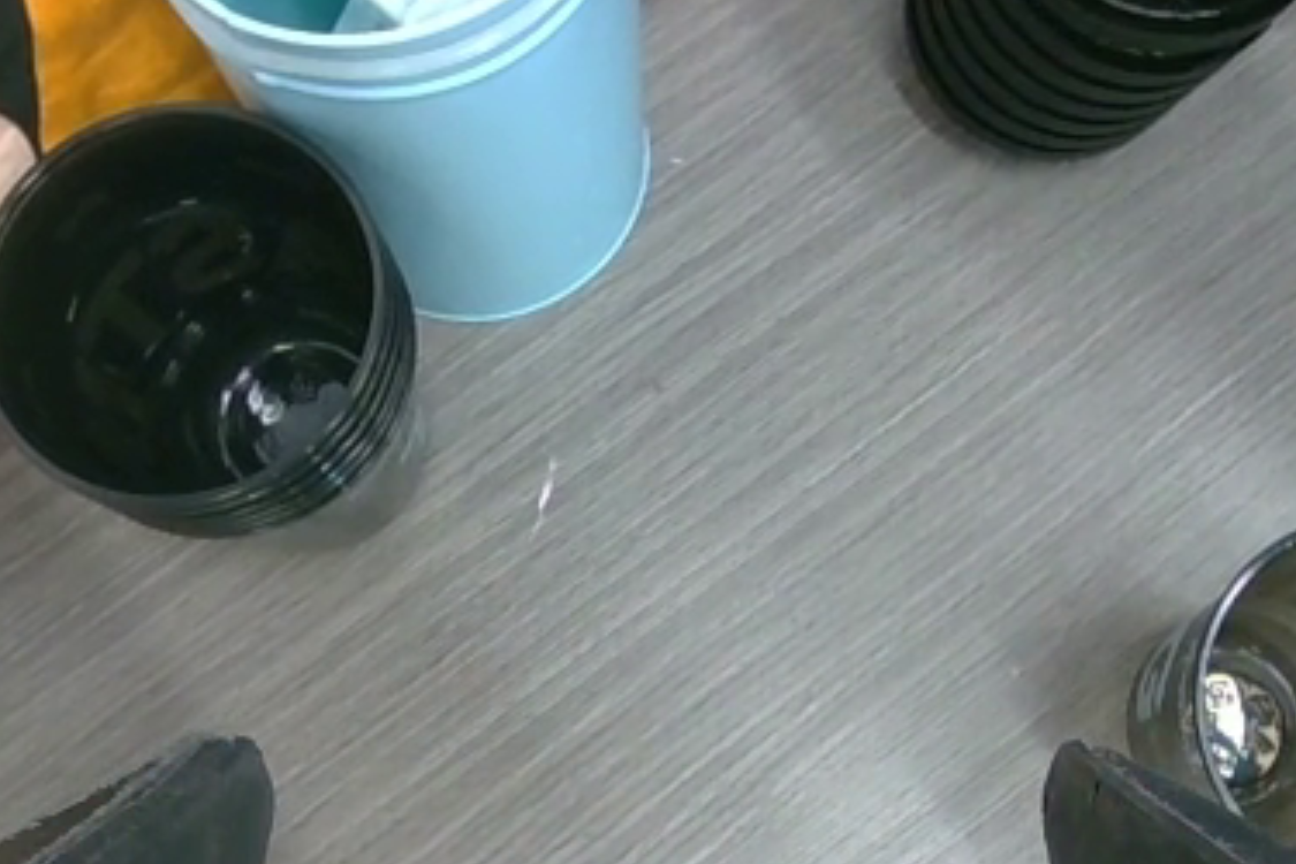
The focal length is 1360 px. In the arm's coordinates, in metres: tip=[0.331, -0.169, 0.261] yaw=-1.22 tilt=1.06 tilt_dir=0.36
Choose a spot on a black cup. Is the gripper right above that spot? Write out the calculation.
Black cup: at (191, 330)
Where the gripper would land: (670, 823)
Error right in the picture ≈ -0.125 m
Error up in the picture ≈ 0.126 m
Picture right, in the arm's axes = (cos(yaw), sin(yaw)) = (cos(-1.22), sin(-1.22)) = (0.344, -0.939)
Picture up, in the arm's axes = (-sin(yaw), cos(yaw)) = (0.939, 0.344)
Move = error right · picture right + error up · picture up = -0.125 · (0.344, -0.939) + 0.126 · (0.939, 0.344) = (0.075, 0.161) m
Target = tip + move = (0.331, -0.169) + (0.075, 0.161) = (0.406, -0.008) m
Length of the move = √(0.075² + 0.161²) = 0.178 m
Lined up (within 0.02 m)? 0.178 ≥ 0.02, so no
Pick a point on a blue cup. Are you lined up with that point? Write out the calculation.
Blue cup: at (485, 129)
Where the gripper would land: (670, 823)
Error right in the picture ≈ -0.041 m
Error up in the picture ≈ 0.148 m
Picture right, in the arm's axes = (cos(yaw), sin(yaw)) = (cos(-1.22), sin(-1.22)) = (0.344, -0.939)
Picture up, in the arm's axes = (-sin(yaw), cos(yaw)) = (0.939, 0.344)
Move = error right · picture right + error up · picture up = -0.041 · (0.344, -0.939) + 0.148 · (0.939, 0.344) = (0.125, 0.089) m
Target = tip + move = (0.331, -0.169) + (0.125, 0.089) = (0.456, -0.080) m
Length of the move = √(0.125² + 0.089²) = 0.153 m
Lined up (within 0.02 m)? 0.153 ≥ 0.02, so no
